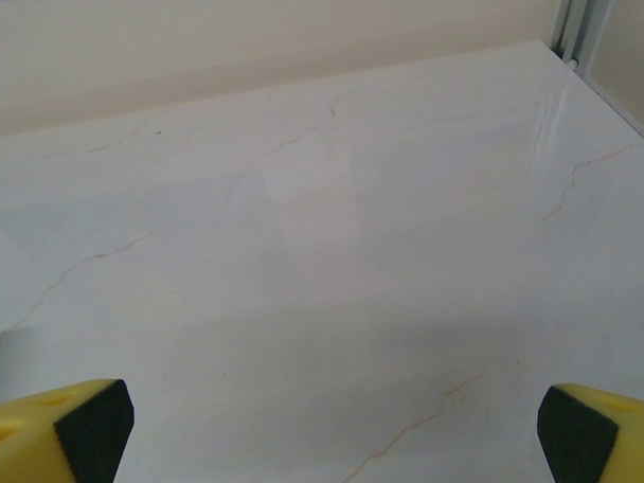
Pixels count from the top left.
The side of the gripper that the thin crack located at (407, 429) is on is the right.
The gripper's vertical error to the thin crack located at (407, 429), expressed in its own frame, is 10 centimeters down.
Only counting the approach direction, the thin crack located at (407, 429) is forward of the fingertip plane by 8 centimeters.
